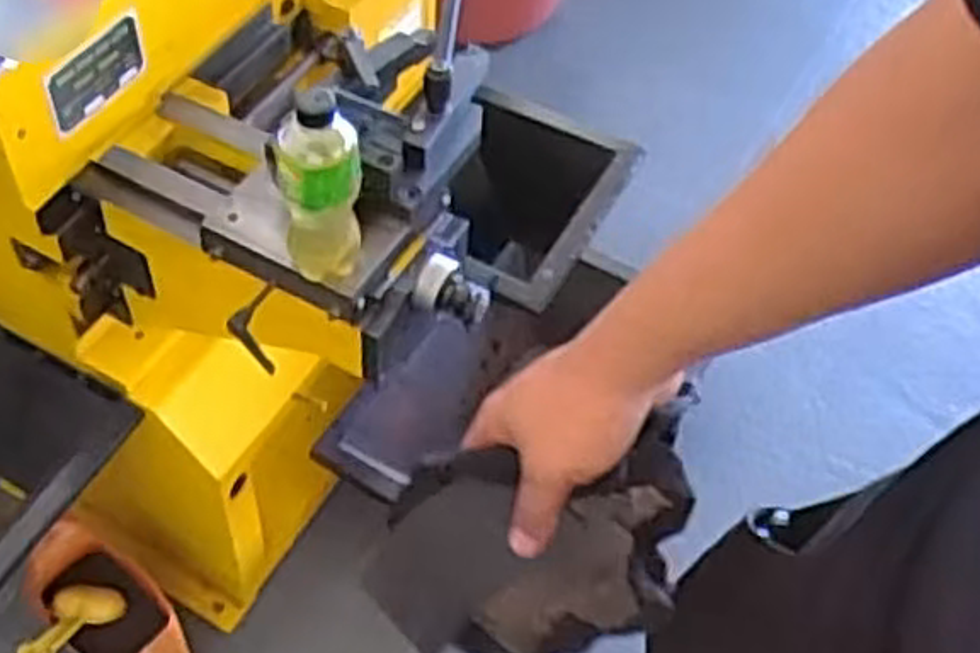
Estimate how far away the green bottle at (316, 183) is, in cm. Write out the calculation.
Opposite edges: (306, 88), (334, 283)
Real size ≈ 14.8 cm
Size in the image = sqrt((334 - 306)^2 + (283 - 88)^2) = 197 px
Focal length ≈ 1150 px
Depth = focal length * real size / size in the image = 1150 * 14.8 / 197 = 86.4 cm
